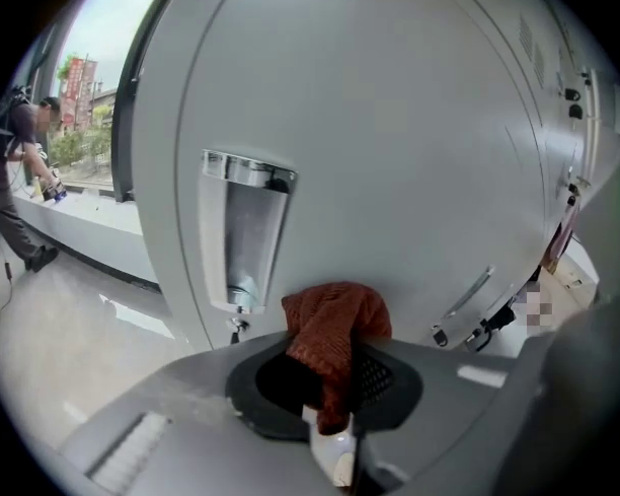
Operator: please estimate depth for the locker door near column 390, row 157
In millimeters, please. Just the number.
Robot: 57
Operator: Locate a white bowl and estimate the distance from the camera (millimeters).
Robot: Not in the image.
Operator: how far is the point at column 374, row 295 from the point at column 363, row 300 in real life
In millimeters, please. Just the number.
Robot: 11
Operator: Of the point at column 437, row 168 and the point at column 421, row 301, which one is farther from the camera?
Robot: point at column 421, row 301
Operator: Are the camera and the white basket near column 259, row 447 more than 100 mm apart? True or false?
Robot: Not in the image.
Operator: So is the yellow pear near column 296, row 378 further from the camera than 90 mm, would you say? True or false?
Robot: No yellow pear in view.
